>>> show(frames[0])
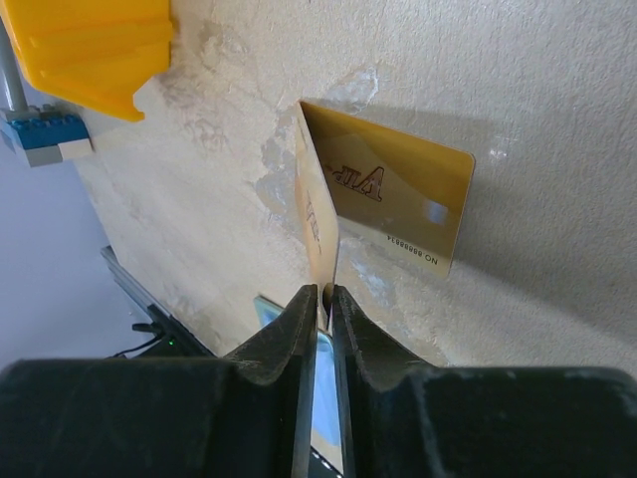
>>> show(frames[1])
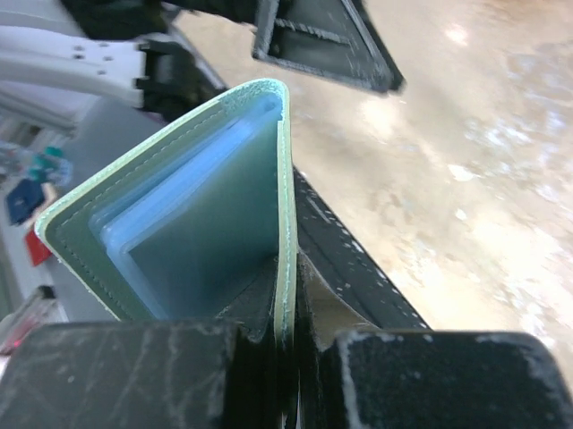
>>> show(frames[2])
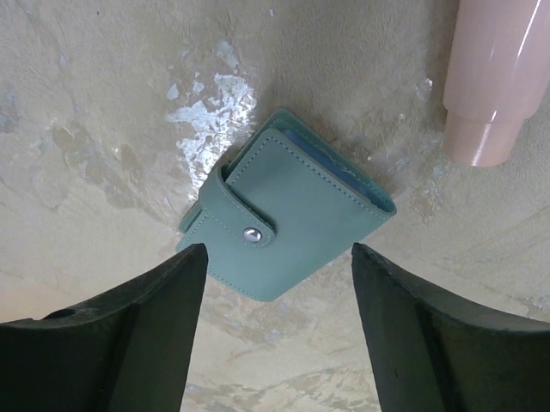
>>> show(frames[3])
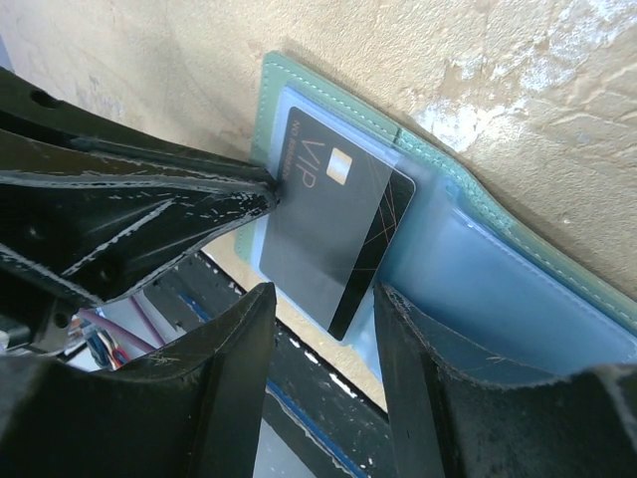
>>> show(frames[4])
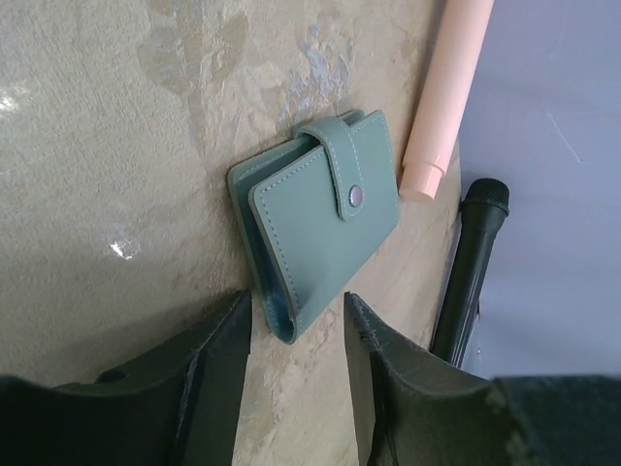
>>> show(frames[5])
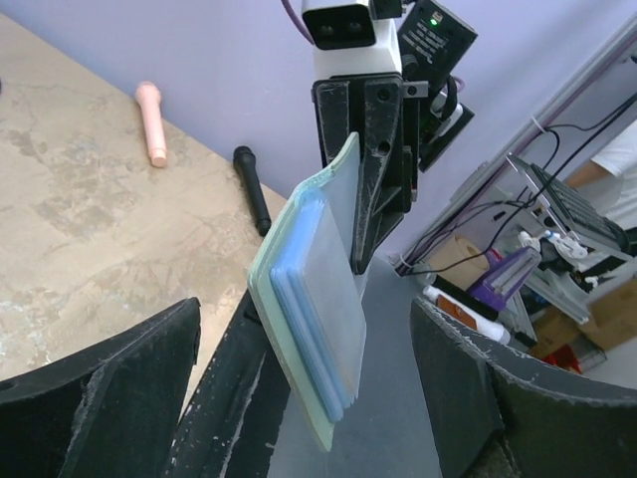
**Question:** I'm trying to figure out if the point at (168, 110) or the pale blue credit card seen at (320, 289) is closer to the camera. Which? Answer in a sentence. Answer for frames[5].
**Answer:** From the camera's viewpoint, the closer of the point at (168, 110) and the pale blue credit card seen at (320, 289) is the pale blue credit card seen at (320, 289).

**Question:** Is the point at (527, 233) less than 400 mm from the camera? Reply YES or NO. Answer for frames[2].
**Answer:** YES.

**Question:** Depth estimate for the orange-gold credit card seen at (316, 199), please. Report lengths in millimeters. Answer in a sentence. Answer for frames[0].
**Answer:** By my estimate, the orange-gold credit card seen at (316, 199) is 152 mm from the camera.

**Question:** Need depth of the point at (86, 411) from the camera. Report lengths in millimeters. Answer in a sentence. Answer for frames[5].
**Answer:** The point at (86, 411) has a depth from the camera of 74 mm.

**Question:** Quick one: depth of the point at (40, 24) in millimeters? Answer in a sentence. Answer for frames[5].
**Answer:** The point at (40, 24) lies at roughly 761 mm from the camera.

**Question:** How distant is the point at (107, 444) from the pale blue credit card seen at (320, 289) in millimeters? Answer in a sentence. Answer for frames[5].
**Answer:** Measured in 3D, the distance from the pale blue credit card seen at (320, 289) to the point at (107, 444) is 95 mm.

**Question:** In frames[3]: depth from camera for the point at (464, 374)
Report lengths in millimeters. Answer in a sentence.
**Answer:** The point at (464, 374) sits 68 mm from the camera.

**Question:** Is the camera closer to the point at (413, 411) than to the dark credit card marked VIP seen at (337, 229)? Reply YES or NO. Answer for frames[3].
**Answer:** YES.

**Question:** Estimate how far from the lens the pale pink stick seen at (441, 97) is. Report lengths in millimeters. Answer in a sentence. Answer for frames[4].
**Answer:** Measured from the camera, the pale pink stick seen at (441, 97) is 260 mm away.

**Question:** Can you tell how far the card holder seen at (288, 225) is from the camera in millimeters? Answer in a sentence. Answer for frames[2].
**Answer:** The range from the camera to the card holder seen at (288, 225) is 169 mm.

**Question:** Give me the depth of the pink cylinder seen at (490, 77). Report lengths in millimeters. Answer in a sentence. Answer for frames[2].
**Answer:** The camera sees the pink cylinder seen at (490, 77) at a depth of 107 mm.

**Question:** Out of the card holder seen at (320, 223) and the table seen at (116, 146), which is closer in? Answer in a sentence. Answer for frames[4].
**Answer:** Depth-wise, of the card holder seen at (320, 223) and the table seen at (116, 146), the nearer is the table.

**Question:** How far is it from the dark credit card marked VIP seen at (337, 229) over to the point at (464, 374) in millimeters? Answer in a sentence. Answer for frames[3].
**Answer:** A string stretched from the dark credit card marked VIP seen at (337, 229) to the point at (464, 374) would measure 82 mm.

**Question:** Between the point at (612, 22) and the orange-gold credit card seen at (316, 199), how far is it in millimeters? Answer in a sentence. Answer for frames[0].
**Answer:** Measured in 3D, the distance from the orange-gold credit card seen at (316, 199) to the point at (612, 22) is 100 mm.

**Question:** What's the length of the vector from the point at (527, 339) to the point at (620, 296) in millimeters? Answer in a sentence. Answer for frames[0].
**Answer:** Measured in 3D, the distance from the point at (527, 339) to the point at (620, 296) is 38 mm.

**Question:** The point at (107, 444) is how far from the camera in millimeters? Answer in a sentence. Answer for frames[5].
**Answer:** The distance between the lens and the point at (107, 444) is 82 mm.

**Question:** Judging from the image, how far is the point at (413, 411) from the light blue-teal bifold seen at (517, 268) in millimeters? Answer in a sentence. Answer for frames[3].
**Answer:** Measured point to point, the point at (413, 411) and the light blue-teal bifold seen at (517, 268) are 45 mm apart.

